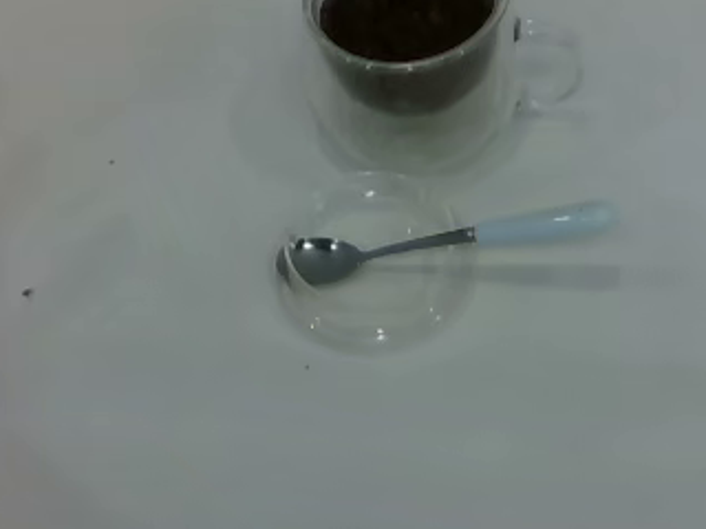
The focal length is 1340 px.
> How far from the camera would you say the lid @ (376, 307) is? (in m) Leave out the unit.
0.57
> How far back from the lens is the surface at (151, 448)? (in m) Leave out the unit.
0.54
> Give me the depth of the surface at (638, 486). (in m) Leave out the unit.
0.51
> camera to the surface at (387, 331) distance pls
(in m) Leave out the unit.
0.56
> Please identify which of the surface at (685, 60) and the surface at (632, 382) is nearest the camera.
surface at (632, 382)
